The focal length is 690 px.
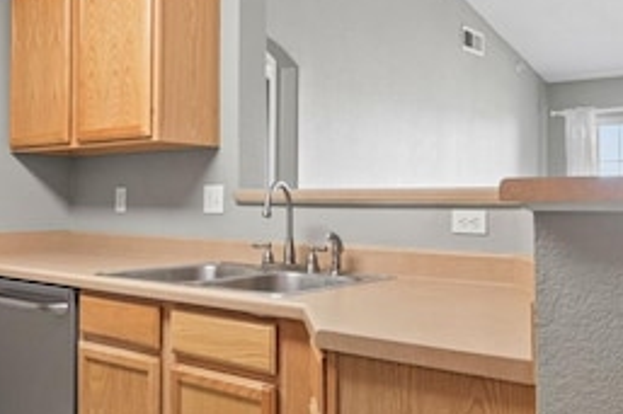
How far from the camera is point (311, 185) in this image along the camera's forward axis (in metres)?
3.94

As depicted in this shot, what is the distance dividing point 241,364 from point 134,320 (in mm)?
449

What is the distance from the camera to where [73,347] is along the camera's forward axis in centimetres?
223

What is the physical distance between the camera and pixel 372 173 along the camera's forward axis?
4.51m

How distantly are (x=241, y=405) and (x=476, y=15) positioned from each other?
4.93 meters

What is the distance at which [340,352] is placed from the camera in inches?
51.2

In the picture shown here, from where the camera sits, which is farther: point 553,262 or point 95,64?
point 95,64

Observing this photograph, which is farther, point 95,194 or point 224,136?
point 95,194

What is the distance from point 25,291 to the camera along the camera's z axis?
7.93 feet

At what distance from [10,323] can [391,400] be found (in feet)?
5.67

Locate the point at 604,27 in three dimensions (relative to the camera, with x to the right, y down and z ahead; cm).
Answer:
(252, -153, 577)

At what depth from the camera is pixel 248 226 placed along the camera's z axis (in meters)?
2.70

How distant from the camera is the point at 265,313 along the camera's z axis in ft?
5.52

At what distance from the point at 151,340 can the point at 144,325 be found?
0.05 meters

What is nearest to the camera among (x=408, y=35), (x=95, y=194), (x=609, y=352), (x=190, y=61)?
(x=609, y=352)

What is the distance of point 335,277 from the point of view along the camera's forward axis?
2.24 metres

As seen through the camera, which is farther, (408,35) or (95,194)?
(408,35)

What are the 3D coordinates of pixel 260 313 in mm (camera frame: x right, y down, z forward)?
(-123, 264, 1698)

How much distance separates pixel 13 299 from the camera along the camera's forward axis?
247 cm

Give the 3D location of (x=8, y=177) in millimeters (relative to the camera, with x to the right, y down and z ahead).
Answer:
(-1388, -132, 3214)

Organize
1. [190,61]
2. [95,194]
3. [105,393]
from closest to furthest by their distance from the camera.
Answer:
1. [105,393]
2. [190,61]
3. [95,194]

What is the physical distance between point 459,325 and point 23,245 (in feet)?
8.22

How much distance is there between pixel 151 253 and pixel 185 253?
214 millimetres
